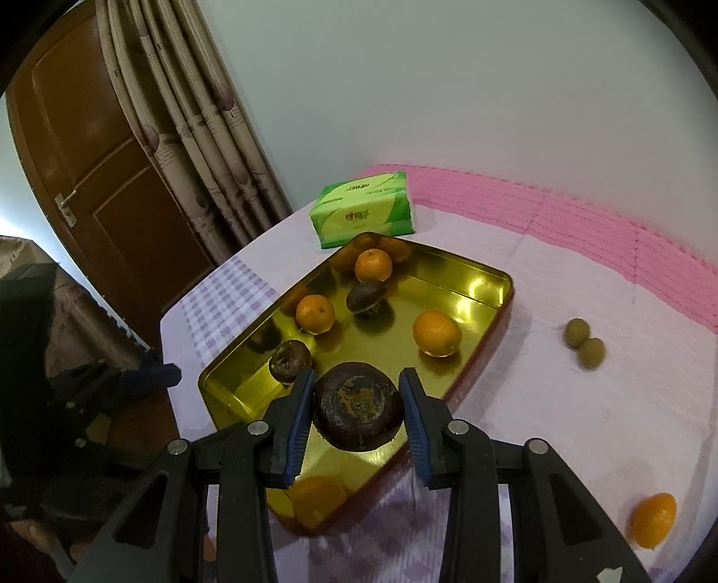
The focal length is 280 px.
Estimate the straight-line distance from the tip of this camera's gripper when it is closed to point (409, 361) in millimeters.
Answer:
106

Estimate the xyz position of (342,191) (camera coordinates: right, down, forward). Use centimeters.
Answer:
(-2.1, -15.5, 35.6)

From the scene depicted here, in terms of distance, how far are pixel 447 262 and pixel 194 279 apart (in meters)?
1.317

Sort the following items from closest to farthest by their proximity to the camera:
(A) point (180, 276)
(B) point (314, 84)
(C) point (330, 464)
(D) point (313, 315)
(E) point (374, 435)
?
(E) point (374, 435) → (C) point (330, 464) → (D) point (313, 315) → (B) point (314, 84) → (A) point (180, 276)

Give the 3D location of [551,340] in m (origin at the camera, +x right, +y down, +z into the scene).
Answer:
(0.164, 0.030, 0.192)

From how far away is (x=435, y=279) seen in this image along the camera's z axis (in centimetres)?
27.0

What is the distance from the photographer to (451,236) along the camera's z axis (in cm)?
32.7

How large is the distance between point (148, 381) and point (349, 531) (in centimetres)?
17.6

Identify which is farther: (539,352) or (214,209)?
(214,209)

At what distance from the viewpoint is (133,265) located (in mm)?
957

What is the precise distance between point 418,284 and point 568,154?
315 mm

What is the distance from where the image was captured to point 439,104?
1.234ft

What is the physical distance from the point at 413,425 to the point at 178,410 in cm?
30.0

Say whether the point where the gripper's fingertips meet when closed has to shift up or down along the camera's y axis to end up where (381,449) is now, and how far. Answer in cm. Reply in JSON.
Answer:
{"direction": "down", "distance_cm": 6.8}

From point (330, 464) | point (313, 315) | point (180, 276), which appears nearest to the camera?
point (330, 464)

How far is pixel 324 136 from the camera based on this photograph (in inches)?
26.27

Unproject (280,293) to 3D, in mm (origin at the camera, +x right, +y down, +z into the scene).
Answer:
(-98, -15, 344)

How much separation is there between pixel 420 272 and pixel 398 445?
172 mm

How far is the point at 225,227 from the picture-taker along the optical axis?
3.486ft

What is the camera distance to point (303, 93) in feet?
1.902

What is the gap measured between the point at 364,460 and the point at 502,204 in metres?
0.372

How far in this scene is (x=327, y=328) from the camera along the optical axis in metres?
0.264

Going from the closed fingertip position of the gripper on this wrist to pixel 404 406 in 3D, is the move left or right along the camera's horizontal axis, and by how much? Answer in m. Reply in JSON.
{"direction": "right", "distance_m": 0.018}

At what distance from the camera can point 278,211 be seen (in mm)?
1157

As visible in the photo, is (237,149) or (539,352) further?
(237,149)

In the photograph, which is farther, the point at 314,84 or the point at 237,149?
the point at 237,149

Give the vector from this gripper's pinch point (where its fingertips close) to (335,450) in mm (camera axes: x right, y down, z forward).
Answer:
(-18, 74, 60)
